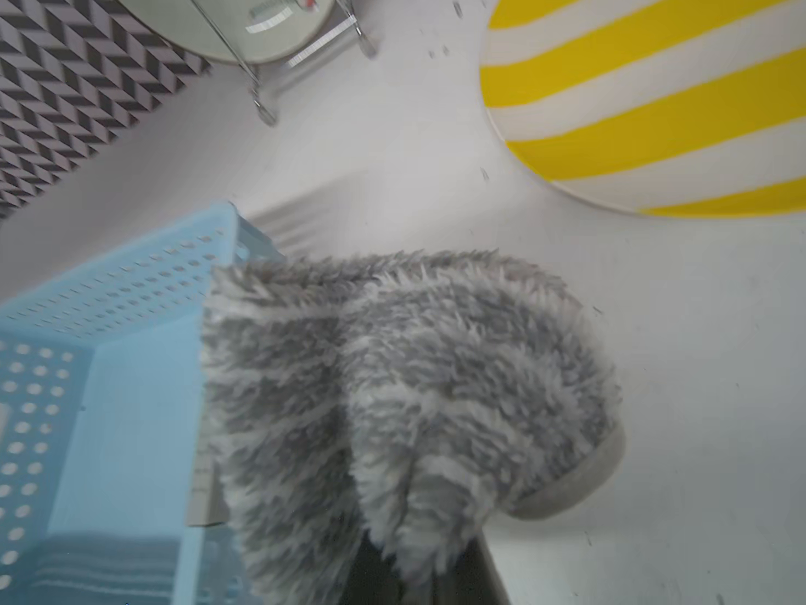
The yellow-striped plate at column 697, row 88, left of the hand or right of it?
Right!
How far is the yellow-striped plate at column 697, row 88 beyond where the jaws currently end, along the gripper axis, in centimetres?
Around 15.2 cm to go.
camera view, up or down, to get the fingers pointed at the yellow-striped plate at column 697, row 88
Move the hand up.
